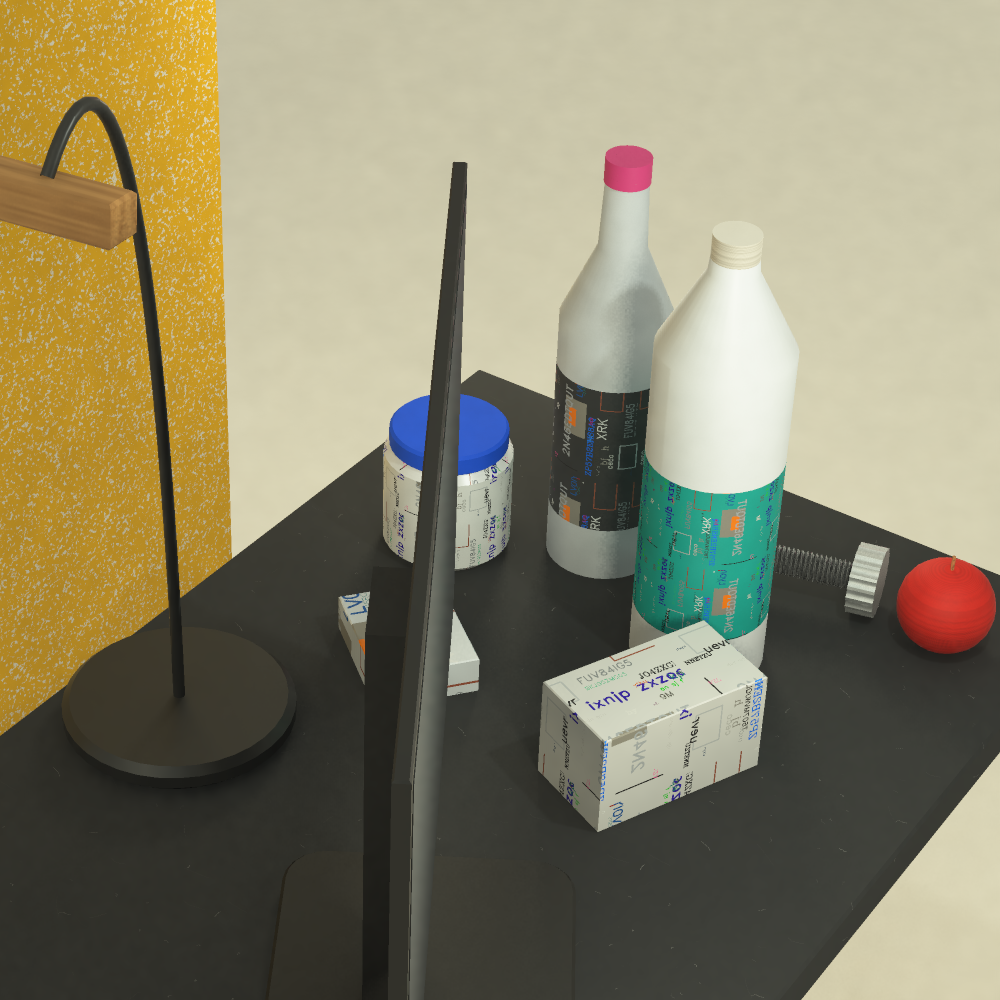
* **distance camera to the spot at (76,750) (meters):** 1.60
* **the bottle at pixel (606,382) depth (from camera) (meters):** 1.68
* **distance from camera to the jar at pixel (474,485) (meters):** 1.73
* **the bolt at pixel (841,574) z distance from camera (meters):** 1.74
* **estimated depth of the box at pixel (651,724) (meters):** 1.54
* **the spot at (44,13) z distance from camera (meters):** 1.81
